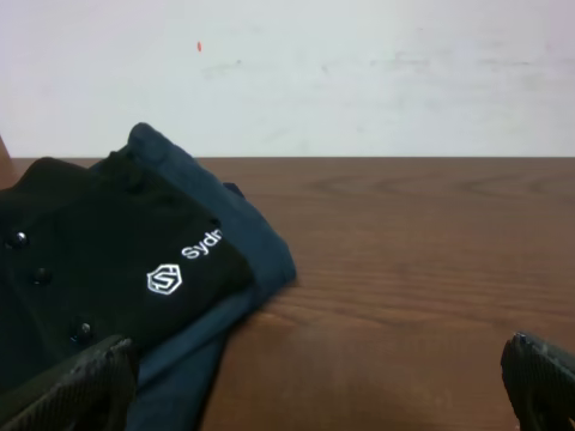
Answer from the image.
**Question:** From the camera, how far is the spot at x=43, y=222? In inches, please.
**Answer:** Around 11.3 inches

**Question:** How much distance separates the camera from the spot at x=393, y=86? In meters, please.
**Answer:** Around 0.551 meters

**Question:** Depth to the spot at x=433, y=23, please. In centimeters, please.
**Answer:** Around 50.2 centimeters

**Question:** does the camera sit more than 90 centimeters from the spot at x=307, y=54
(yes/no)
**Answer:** No

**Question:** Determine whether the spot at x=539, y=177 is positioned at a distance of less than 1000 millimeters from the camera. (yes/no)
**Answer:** Yes

